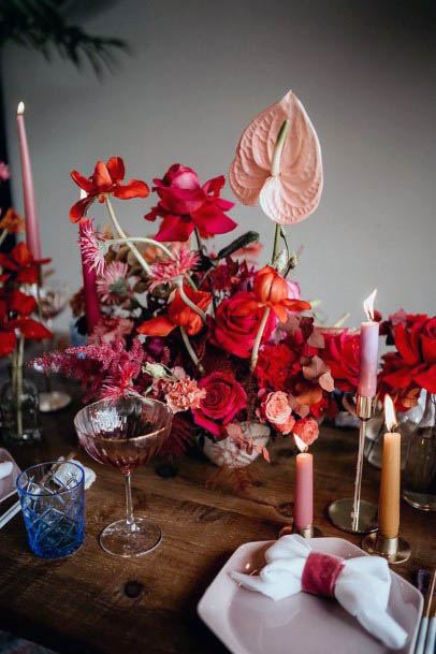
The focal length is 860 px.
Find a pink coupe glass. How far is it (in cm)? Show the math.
Pixel: (126, 452)
Edges: (121, 398), (132, 555)
Size in pixels = √((132 − 121)² + (555 − 398)²) = 157 px
Physical size ≈ 18.6 cm
Distance = focal length × physical size ÷ size in pixels = 860 × 18.6 ÷ 157 = 101.9 cm
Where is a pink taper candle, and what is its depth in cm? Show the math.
Pixel: (28, 188)
Edges: (19, 103), (35, 258)
Size in pixels = √((35 − 19)² + (258 − 103)²) = 156 px
Physical size ≈ 22.8 cm
Distance = focal length × physical size ÷ size in pixels = 860 × 22.8 ÷ 156 = 125.7 cm
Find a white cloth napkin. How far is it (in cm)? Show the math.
Pixel: (348, 587)
Edges: (232, 572), (406, 635)
Size in pixels = √((406 − 232)² + (635 − 572)²) = 185 px
Physical size ≈ 19.2 cm
Distance = focal length × physical size ÷ size in pixels = 860 × 19.2 ÷ 185 = 89.3 cm
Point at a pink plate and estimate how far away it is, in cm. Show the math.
Pixel: (299, 611)
Edges: (198, 607), (419, 618)
Size in pixels = √((419 − 198)² + (618 − 607)²) = 221 px
Physical size ≈ 22.6 cm
Distance = focal length × physical size ÷ size in pixels = 860 × 22.6 ÷ 221 = 87.9 cm
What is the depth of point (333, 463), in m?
1.183
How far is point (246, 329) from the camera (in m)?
1.011
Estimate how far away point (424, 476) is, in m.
1.091
